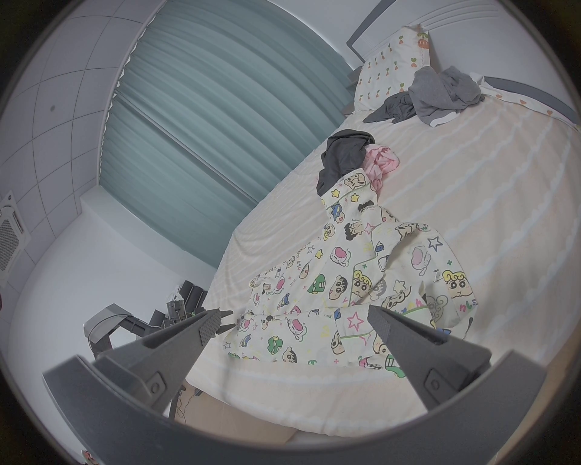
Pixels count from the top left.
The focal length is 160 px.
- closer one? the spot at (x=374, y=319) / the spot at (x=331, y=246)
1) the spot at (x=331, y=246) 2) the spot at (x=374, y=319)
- 2
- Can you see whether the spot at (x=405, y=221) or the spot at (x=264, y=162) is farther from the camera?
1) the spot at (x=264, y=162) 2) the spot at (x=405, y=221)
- 1
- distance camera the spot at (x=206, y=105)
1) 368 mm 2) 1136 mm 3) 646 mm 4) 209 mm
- 2
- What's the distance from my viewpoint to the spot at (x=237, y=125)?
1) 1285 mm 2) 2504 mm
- 1
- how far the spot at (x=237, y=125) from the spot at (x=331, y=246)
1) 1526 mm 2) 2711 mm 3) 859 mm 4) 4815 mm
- 1
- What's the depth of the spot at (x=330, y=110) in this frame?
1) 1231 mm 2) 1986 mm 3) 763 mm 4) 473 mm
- 1
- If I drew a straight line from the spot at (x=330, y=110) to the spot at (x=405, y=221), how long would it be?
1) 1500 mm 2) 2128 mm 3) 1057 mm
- 1
